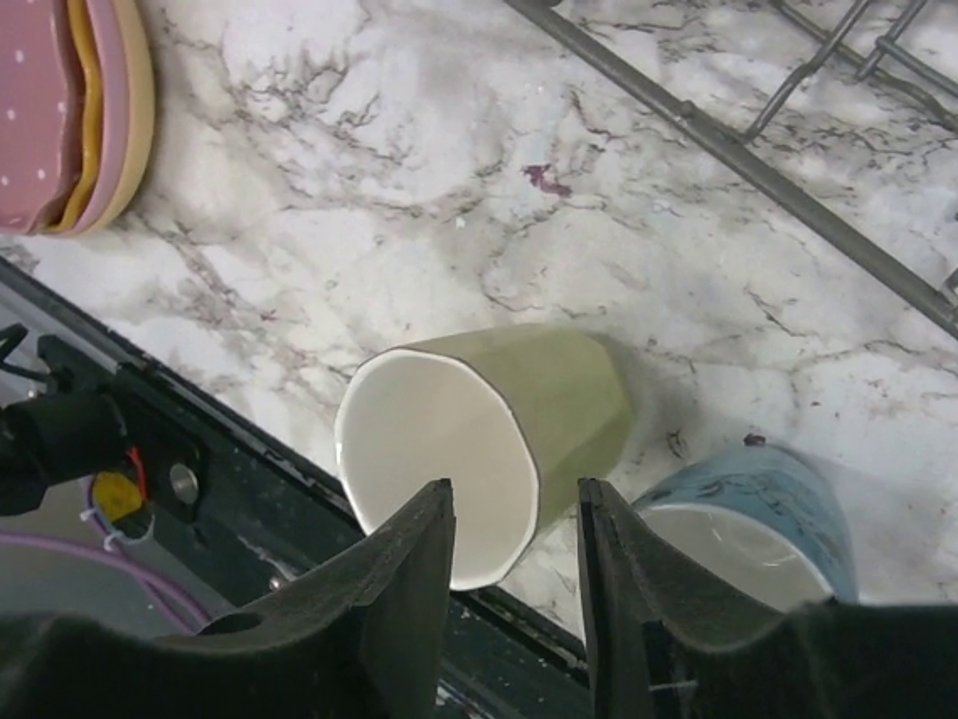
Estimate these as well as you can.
Sideways direction for the scalloped orange-yellow plate located at (76,202) to reach alignment with the gripper, in image terms: right.
To reach the horizontal middle of the picture, the rack located at (940,303) must slide left.
the depth move for the scalloped orange-yellow plate located at (76,202) to reach the rack located at (940,303), relative to the camera, is closer
